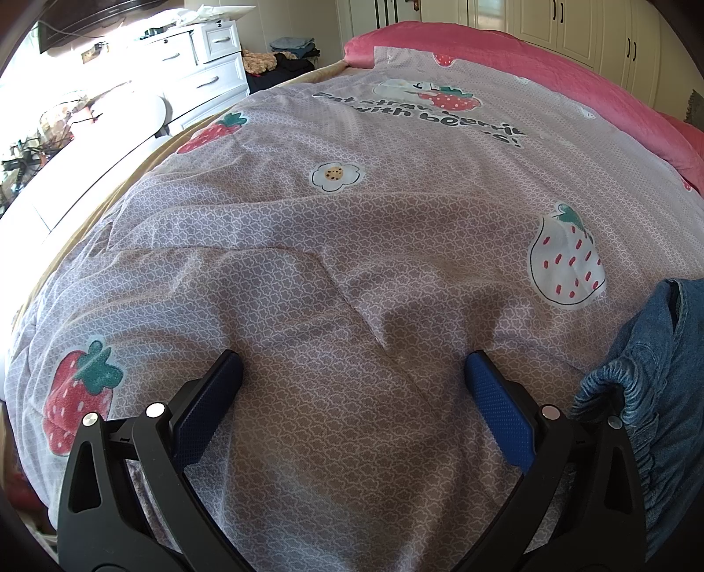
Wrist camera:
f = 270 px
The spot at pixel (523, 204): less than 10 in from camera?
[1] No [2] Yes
2
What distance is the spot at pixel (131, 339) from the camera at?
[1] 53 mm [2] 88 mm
2
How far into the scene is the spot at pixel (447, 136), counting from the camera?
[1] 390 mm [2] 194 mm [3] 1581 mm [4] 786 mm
2
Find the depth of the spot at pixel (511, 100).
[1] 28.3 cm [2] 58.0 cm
1
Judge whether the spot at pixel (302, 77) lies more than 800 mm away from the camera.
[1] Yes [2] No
2
